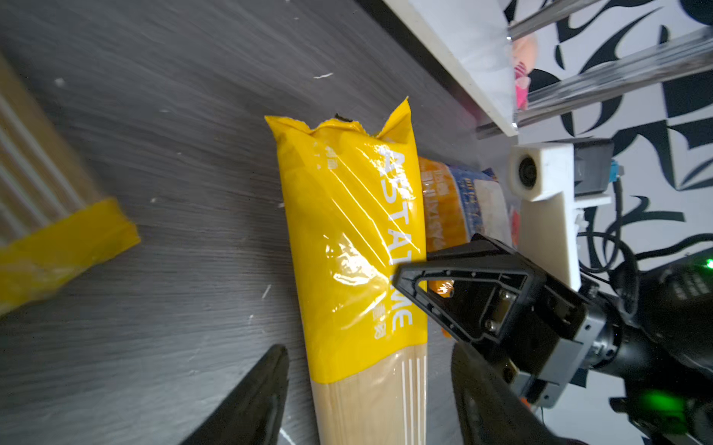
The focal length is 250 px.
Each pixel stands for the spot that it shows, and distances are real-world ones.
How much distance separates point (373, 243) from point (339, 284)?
0.098ft

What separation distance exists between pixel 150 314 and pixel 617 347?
0.932ft

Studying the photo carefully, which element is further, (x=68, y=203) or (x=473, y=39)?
(x=473, y=39)

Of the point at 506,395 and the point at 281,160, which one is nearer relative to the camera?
the point at 506,395

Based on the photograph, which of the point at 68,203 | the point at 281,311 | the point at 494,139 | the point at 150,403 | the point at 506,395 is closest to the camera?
the point at 506,395

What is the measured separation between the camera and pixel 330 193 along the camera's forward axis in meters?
0.13

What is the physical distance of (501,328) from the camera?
15.9 centimetres

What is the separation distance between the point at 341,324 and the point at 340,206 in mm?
67

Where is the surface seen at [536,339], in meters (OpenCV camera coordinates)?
(0.106, 0.064, 0.146)

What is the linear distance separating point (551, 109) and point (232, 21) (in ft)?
1.50

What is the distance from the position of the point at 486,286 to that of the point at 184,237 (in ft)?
0.61

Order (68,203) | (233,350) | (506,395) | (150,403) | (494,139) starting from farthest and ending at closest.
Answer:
(494,139) → (233,350) → (150,403) → (68,203) → (506,395)

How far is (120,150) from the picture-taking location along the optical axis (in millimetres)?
130

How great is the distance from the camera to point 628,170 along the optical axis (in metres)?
0.58

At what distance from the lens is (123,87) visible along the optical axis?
5.19 inches

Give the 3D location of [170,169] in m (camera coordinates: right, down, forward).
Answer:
(-0.102, -0.028, 0.144)

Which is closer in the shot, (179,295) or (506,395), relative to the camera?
(506,395)

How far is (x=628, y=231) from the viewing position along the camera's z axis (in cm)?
57.0

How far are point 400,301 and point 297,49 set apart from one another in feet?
0.65

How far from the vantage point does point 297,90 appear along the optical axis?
0.663 ft

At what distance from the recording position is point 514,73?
455 mm

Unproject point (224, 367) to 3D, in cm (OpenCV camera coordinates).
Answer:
(-7.7, 8.0, 15.7)

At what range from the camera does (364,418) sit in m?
0.17
